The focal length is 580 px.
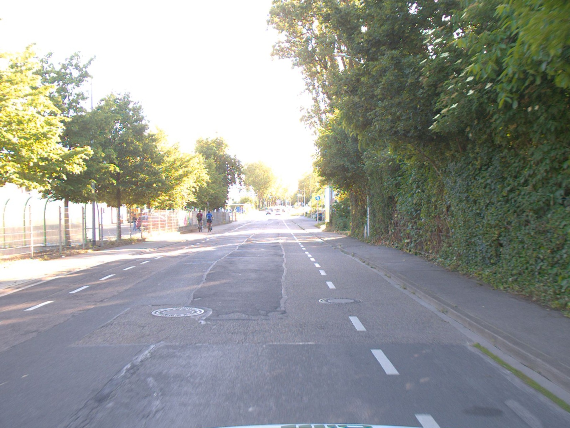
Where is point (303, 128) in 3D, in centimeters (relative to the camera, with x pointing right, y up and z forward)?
(157, 698, 4911)

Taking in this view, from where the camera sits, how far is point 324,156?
2783 cm

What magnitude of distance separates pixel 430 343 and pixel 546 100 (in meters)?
4.20

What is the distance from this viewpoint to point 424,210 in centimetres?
1763

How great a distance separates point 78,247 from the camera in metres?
23.7

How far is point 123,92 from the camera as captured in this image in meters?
30.5

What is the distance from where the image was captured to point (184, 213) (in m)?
48.6

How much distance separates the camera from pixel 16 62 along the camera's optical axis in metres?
16.6

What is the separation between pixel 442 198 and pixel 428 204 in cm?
181

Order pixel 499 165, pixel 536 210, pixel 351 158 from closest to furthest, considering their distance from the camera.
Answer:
1. pixel 536 210
2. pixel 499 165
3. pixel 351 158

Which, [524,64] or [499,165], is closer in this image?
[524,64]

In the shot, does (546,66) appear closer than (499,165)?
Yes

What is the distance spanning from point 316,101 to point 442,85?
1520 inches

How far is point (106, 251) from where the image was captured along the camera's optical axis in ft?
79.3

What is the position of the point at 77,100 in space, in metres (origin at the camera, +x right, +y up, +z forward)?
(-8.38, 4.36, 23.38)

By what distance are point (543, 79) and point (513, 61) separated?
0.51 m

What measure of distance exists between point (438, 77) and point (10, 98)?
1081 centimetres

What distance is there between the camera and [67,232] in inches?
927

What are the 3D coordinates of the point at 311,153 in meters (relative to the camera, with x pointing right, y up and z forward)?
(1.43, 3.05, 30.51)

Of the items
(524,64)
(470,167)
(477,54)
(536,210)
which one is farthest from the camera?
(470,167)

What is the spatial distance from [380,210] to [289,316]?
54.2ft

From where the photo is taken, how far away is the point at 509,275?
34.8 ft
